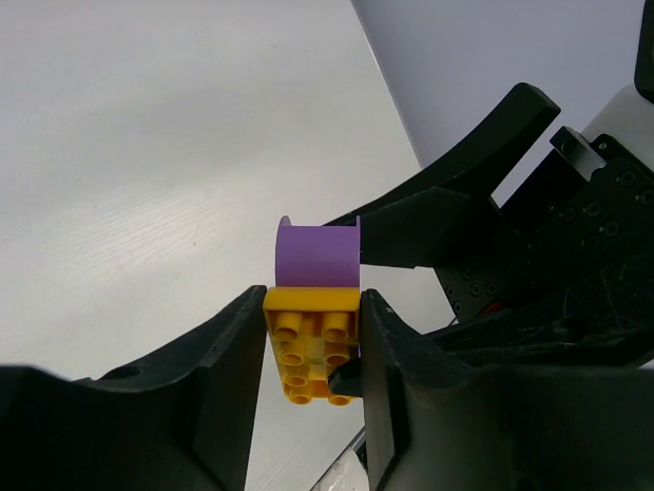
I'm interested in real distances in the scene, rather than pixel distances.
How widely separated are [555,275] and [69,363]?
0.339 meters

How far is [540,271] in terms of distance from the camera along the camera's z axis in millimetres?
167

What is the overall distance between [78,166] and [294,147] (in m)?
0.232

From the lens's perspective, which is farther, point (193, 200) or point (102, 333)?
point (193, 200)

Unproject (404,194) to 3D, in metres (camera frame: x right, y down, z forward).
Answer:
(0.034, -0.022, 0.181)

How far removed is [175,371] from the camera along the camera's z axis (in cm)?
7.5

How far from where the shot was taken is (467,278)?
0.662ft

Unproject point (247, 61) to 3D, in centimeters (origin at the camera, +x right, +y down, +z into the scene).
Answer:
(-9.0, -20.7, 46.5)

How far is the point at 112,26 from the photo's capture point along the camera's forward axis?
0.375 meters

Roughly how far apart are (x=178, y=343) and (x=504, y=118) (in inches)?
6.07

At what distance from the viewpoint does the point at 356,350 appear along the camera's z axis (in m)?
0.142

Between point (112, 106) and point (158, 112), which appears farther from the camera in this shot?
point (158, 112)

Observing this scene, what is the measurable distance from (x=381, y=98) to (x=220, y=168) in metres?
0.297

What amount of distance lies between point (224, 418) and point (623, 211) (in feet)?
0.480

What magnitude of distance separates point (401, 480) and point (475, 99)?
0.615 m

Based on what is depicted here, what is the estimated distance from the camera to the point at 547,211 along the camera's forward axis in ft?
0.595

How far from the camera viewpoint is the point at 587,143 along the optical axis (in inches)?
6.58

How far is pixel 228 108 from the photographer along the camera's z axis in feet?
1.447

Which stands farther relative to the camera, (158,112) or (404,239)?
(158,112)

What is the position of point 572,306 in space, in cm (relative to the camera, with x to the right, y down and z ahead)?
(7.7, 1.9, 12.9)

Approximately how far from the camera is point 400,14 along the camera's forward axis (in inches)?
23.91

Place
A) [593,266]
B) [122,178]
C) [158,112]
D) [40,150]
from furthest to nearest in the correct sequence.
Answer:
[158,112] > [122,178] > [40,150] > [593,266]

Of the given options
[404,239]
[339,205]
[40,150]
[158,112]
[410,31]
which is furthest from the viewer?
[410,31]
